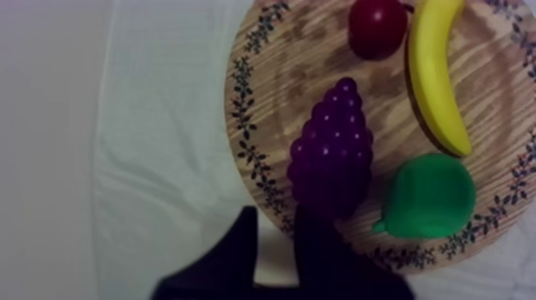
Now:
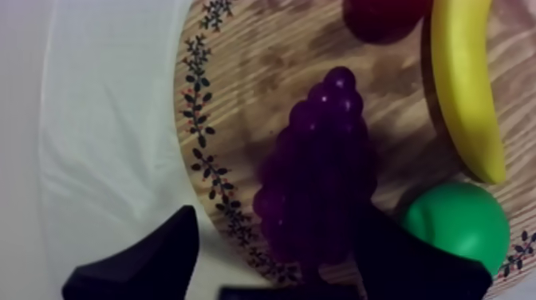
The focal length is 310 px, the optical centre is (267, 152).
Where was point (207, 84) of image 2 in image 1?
[251, 92]
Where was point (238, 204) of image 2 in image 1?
[273, 182]
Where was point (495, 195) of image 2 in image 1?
[468, 167]
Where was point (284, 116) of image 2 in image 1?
[307, 114]
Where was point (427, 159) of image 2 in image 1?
[413, 141]
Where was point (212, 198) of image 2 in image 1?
[253, 178]
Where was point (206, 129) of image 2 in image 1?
[250, 126]
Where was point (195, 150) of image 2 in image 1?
[241, 142]
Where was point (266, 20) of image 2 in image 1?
[293, 45]
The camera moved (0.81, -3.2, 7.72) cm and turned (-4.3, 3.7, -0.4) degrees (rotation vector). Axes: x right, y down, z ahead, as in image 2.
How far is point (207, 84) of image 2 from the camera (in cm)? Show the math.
Same point in image 1: (251, 92)
Lens distortion: small
Without the rotation = (251, 92) rotated by (4.3, -3.7, 0.4) degrees = (231, 67)
Parallax in x = 231 - 207 = 24 px
Pixels from centre = 231 - 267 = -36 px
Depth = (focal length * move right - pixels from centre * move ahead) / parallax = (310 * 0.81 - (-36) * 7.72) / 24 = (251.1 - (-277.92)) / 24 = 529.02 / 24 = 22.0 cm
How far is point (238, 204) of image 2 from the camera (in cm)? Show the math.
Same point in image 1: (273, 182)
Lens distortion: small
Without the rotation = (273, 182) rotated by (4.3, -3.7, 0.4) degrees = (253, 159)
Parallax in y = 159 - 204 = -45 px
Pixels from centre = 159 - 152 = 7 px
Depth = (focal length * move down - pixels from centre * move ahead) / parallax = (310 * (-3.2) - 7 * 7.72) / (-45) = (-992 - 54.04) / (-45) = -1046.04 / (-45) = 23.2 cm
